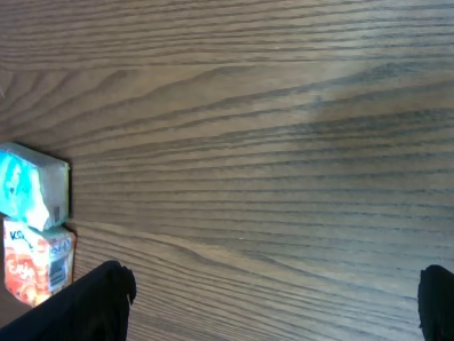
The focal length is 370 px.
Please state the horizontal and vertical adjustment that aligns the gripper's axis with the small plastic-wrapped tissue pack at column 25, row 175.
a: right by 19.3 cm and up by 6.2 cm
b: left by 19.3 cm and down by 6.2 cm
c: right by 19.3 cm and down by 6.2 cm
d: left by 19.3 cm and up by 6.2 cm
b: left by 19.3 cm and down by 6.2 cm
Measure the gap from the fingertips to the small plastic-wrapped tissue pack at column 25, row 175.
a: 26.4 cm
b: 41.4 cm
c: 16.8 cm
a: 26.4 cm
